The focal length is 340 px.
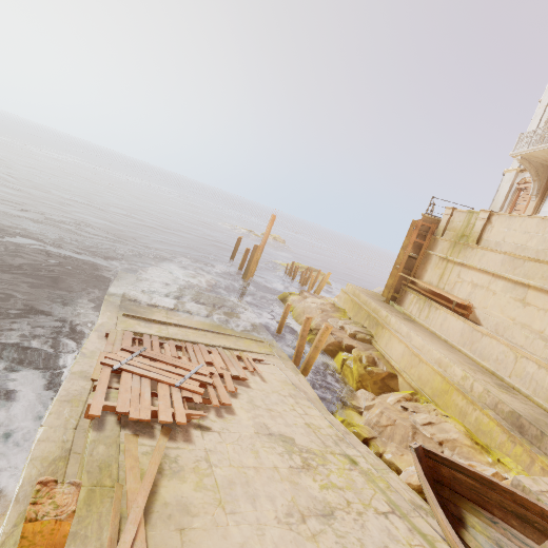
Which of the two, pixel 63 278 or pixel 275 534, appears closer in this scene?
pixel 275 534

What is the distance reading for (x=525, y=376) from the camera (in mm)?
10523

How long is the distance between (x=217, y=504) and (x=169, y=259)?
22.8 meters

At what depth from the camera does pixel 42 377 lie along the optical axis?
9157 millimetres

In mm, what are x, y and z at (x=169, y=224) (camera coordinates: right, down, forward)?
(-13172, -6211, 42192)

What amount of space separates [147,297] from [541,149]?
1976 cm

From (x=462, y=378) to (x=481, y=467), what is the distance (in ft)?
11.4

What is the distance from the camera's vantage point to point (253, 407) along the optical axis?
338 inches

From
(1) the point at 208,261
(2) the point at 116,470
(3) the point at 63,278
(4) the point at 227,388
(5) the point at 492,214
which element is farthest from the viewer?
(1) the point at 208,261

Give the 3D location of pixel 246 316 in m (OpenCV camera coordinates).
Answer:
(-1.43, 2.16, 17.44)

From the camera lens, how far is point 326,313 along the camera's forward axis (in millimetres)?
17769

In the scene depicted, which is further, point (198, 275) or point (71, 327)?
point (198, 275)

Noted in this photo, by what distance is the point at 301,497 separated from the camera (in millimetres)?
5703

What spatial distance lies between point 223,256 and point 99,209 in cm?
1451

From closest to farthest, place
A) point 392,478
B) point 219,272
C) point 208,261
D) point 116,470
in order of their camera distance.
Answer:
1. point 116,470
2. point 392,478
3. point 219,272
4. point 208,261

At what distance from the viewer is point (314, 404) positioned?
32.7ft

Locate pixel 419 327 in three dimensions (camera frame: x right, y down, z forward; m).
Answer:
(6.45, 2.33, 14.99)

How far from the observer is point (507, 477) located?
7188mm

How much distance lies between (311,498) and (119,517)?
2.95m

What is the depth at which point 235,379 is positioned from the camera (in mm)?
10061

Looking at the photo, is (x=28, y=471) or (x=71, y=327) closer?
(x=28, y=471)

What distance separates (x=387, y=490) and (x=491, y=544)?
66.0 inches

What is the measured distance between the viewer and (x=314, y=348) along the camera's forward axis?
1274 cm
